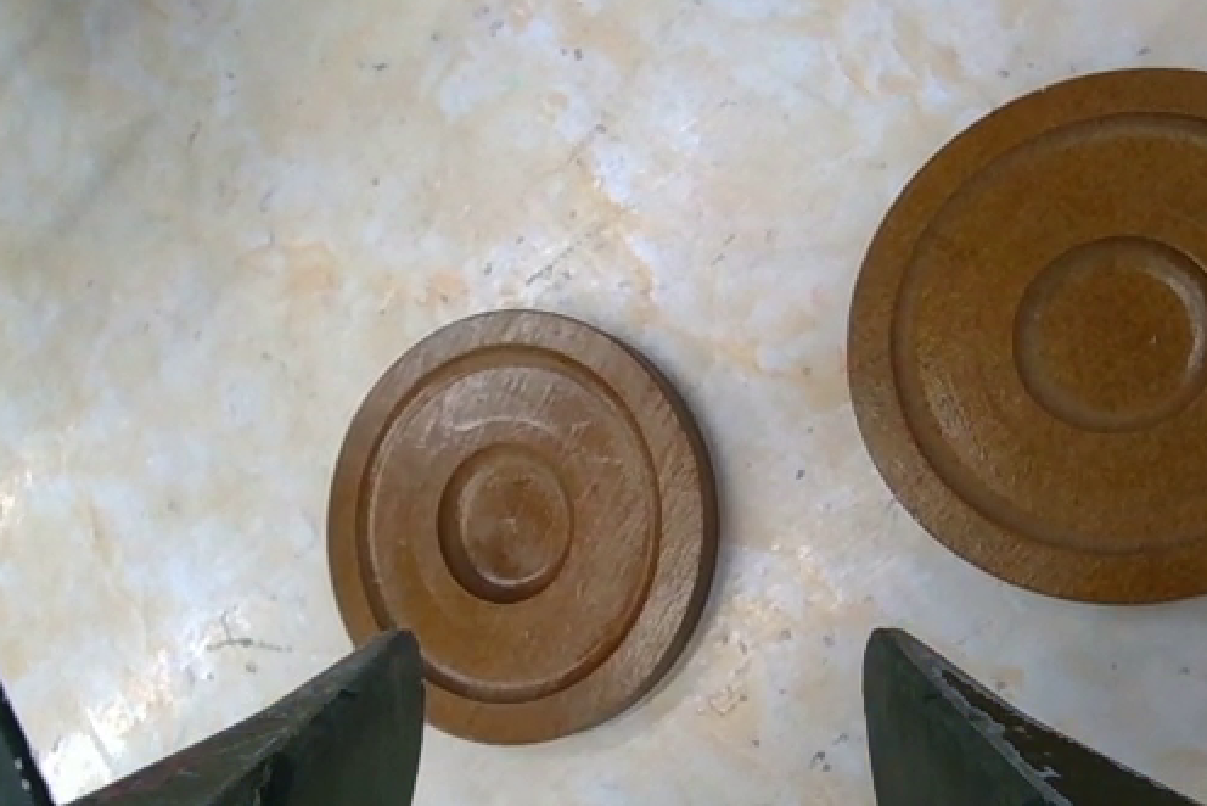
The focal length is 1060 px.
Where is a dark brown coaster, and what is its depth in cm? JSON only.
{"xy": [1137, 320], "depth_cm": 21.6}
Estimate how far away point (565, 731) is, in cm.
25.7
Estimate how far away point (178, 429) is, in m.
0.32
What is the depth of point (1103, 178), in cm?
21.7
